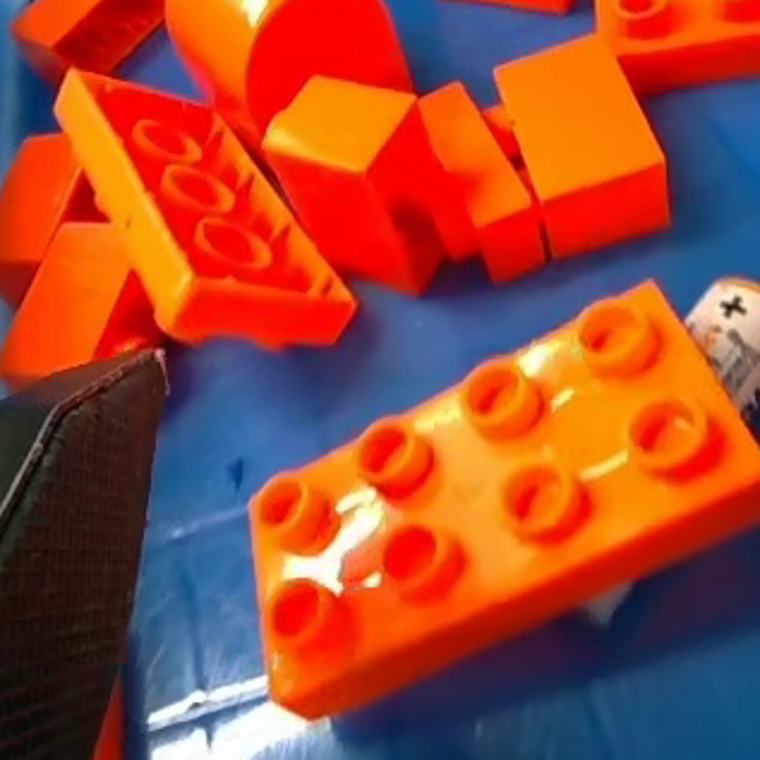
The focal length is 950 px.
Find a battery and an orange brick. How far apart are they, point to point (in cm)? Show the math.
Battery: pixel (746, 336), depth ~ 11.9 cm
Orange brick: pixel (516, 495), depth ~ 11.2 cm
Difference across the image ~ 3.6 cm
Depth difference = 11.9 - 11.2 = 0.7 cm
Distance = sqrt(difference across the image**2 + depth difference**2) = sqrt(3.6**2 + 0.7**2) = 3.7 cm
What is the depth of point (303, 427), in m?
0.15
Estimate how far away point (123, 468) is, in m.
0.09
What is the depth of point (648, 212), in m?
0.14
